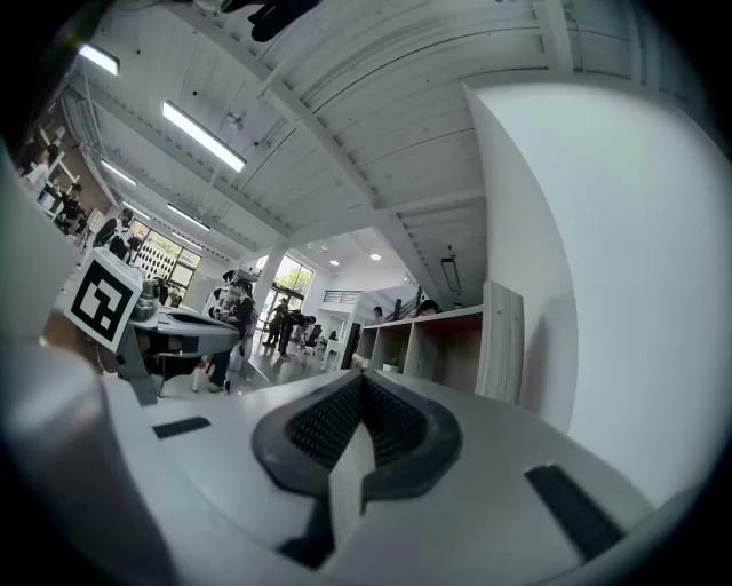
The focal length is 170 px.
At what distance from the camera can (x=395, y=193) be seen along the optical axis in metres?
1.918

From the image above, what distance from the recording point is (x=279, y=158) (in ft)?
5.547

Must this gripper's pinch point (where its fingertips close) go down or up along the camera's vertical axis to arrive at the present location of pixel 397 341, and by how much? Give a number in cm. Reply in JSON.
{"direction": "down", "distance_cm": 20.5}

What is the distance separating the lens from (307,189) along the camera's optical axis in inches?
83.85

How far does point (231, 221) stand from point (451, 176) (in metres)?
4.317

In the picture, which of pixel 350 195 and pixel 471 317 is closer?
pixel 471 317

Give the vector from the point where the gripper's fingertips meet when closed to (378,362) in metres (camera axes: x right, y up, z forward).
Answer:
(0.063, -0.285, 0.627)

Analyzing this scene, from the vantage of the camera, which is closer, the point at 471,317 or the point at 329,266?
the point at 471,317

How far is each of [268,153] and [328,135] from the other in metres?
0.890

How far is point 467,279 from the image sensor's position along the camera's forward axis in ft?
10.732

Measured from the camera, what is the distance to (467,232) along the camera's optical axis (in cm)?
215.0

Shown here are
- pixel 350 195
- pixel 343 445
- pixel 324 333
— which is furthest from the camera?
pixel 324 333

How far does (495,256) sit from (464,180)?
87.2 centimetres

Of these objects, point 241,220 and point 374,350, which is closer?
point 374,350

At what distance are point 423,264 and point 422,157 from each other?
2.041 meters

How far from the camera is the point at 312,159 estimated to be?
1.666m

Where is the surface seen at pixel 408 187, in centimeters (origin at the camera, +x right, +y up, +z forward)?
(48.8, 112.3, 175.4)

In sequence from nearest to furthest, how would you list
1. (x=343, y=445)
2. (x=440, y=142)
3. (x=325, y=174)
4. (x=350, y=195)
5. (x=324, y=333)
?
(x=343, y=445)
(x=440, y=142)
(x=325, y=174)
(x=350, y=195)
(x=324, y=333)

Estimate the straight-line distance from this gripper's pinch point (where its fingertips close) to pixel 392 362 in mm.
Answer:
653

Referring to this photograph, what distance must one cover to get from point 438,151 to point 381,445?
6.300ft

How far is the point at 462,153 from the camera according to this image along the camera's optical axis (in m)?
1.218

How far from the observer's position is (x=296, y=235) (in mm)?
3115

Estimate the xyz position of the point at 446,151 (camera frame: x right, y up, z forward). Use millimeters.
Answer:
(743, 1239, 1254)

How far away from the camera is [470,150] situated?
1159 mm

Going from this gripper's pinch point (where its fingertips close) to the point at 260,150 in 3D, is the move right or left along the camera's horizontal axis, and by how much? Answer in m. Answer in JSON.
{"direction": "left", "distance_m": 1.278}

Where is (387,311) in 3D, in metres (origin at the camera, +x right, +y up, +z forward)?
(0.652, -0.757, 5.134)

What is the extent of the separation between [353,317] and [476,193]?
3.446m
